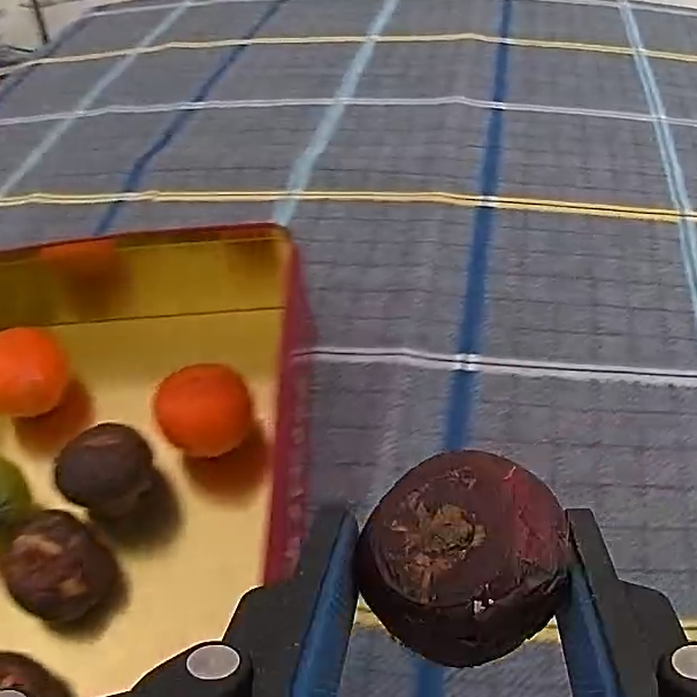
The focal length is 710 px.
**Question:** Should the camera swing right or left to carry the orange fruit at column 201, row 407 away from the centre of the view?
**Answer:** Right

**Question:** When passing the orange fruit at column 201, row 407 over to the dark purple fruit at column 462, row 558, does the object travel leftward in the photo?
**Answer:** No

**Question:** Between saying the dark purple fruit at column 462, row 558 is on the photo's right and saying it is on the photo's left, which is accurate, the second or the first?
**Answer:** The first

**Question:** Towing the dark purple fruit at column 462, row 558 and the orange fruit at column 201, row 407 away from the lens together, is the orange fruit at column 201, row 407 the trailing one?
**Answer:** No

